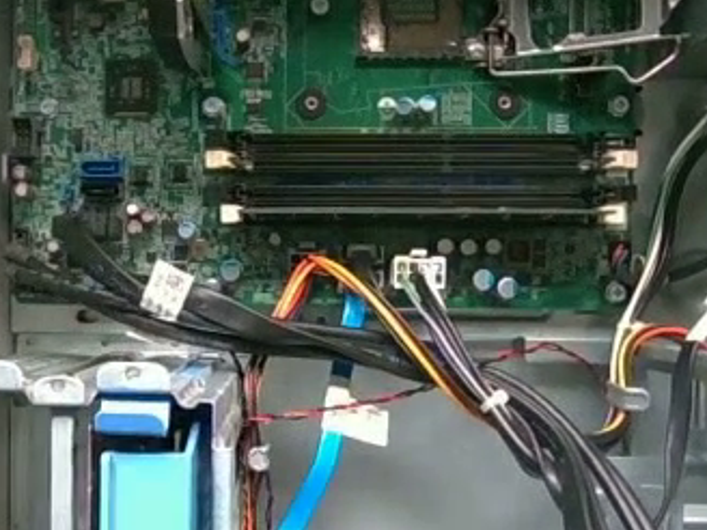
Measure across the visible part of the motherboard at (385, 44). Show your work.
Real size ≈ 24.7 cm
Endpoints: (16, 44), (677, 44)
Size in the image = 677 - 16 = 661 px
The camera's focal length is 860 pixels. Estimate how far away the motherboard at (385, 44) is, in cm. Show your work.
Depth = focal length · real size / size in the image = 860 · 24.7 / 661 = 32.1 cm
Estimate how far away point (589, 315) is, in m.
0.338
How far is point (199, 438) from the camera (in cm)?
21.5
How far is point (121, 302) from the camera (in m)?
0.283
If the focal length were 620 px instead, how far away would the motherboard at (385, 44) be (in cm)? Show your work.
Depth = focal length · real size / size in the image = 620 · 24.7 / 661 = 23.2 cm
